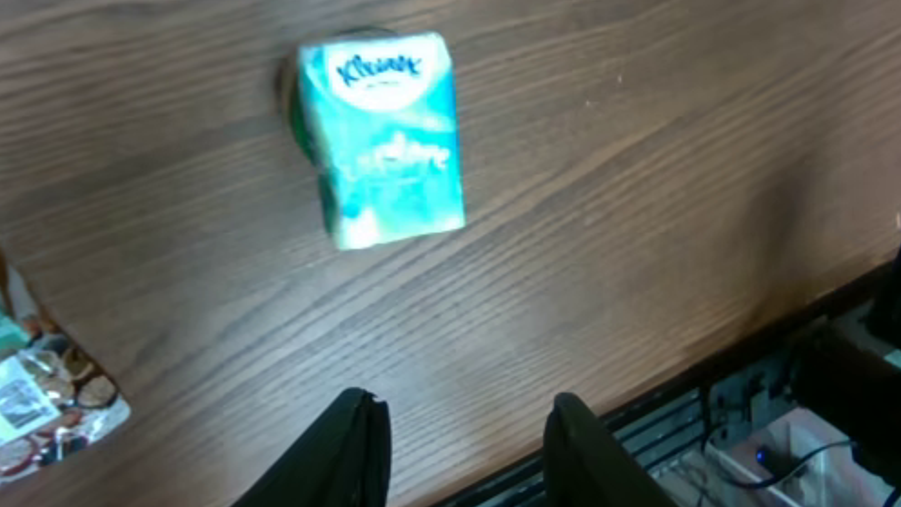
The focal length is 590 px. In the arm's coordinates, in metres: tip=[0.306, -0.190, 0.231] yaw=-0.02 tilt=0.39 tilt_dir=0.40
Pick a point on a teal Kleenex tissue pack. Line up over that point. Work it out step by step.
Teal Kleenex tissue pack: at (376, 91)
Spot straight below the gripper: (329, 203)
Gap right in the image ≈ 0.018 m
Gap up in the image ≈ 0.039 m
Image right, in the arm's axes = (cos(yaw), sin(yaw)) = (cos(-0.02), sin(-0.02)) = (1.000, -0.020)
Image up, in the arm's axes = (-sin(yaw), cos(yaw)) = (0.020, 1.000)
Move = gap right * image right + gap up * image up = 0.018 * (1.000, -0.020) + 0.039 * (0.020, 1.000) = (0.019, 0.039) m
Goal = tip + move = (0.306, -0.190) + (0.019, 0.039) = (0.325, -0.151) m
Distance to move = sqrt(0.019^2 + 0.039^2) = 0.043 m
Lined up before the move (within 0.02 m)? 0.043 >= 0.02, so no
